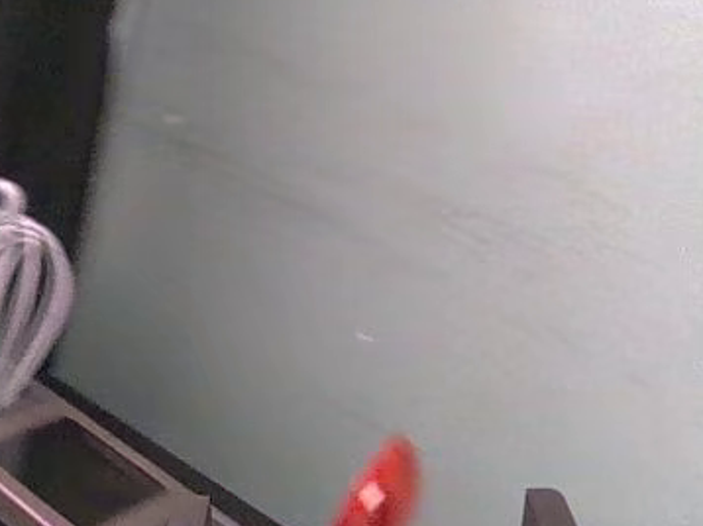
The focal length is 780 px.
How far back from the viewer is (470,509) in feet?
2.753

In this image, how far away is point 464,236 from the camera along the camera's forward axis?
0.797 meters

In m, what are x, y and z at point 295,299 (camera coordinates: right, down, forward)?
(-0.065, 0.041, 0.889)

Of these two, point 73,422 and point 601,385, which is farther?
point 601,385

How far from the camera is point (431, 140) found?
0.796m

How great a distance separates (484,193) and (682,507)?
0.351 m

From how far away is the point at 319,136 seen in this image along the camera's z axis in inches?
33.36

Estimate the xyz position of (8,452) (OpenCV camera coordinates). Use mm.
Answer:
(-135, 75, 300)

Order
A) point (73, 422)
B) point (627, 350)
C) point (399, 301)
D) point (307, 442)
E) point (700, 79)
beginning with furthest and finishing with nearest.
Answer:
point (307, 442) → point (399, 301) → point (627, 350) → point (700, 79) → point (73, 422)

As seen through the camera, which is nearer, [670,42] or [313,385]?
[670,42]

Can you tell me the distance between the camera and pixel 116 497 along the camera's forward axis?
0.301 m

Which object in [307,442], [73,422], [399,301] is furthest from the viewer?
[307,442]

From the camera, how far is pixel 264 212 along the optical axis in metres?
0.890

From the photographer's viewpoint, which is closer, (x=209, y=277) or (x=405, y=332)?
(x=405, y=332)

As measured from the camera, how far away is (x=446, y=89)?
781 millimetres

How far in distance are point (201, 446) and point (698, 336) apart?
59.3cm

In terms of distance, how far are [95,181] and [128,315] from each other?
179 millimetres

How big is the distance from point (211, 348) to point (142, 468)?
641mm

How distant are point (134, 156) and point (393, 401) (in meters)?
0.440

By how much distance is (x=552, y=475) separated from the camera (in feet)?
2.612

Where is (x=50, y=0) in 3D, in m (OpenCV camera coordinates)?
(-0.347, -0.302, 0.861)

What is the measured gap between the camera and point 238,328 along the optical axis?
3.045ft

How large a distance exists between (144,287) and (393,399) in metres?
0.355
